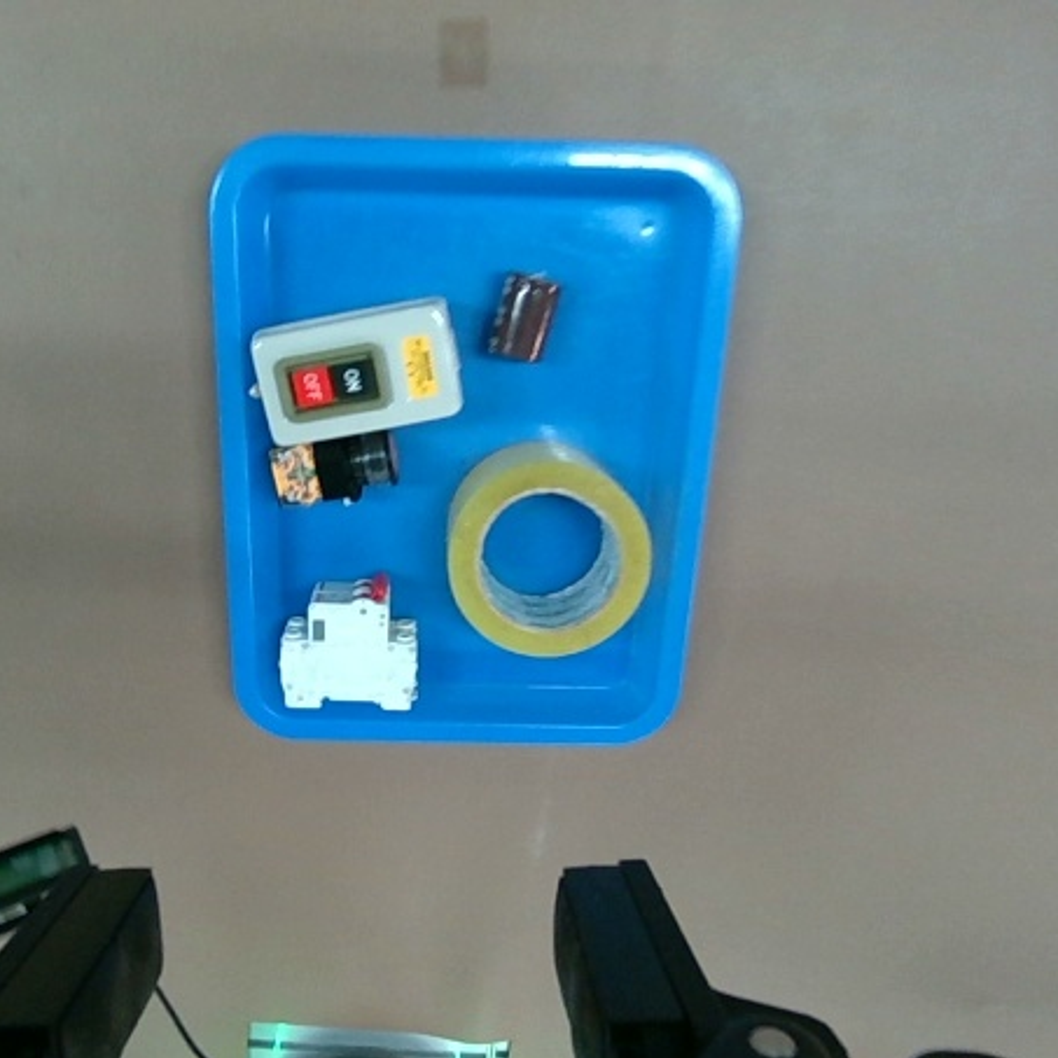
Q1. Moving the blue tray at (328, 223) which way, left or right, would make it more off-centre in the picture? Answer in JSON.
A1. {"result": "left"}

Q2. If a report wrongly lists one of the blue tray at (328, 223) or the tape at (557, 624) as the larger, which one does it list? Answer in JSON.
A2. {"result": "the tape"}

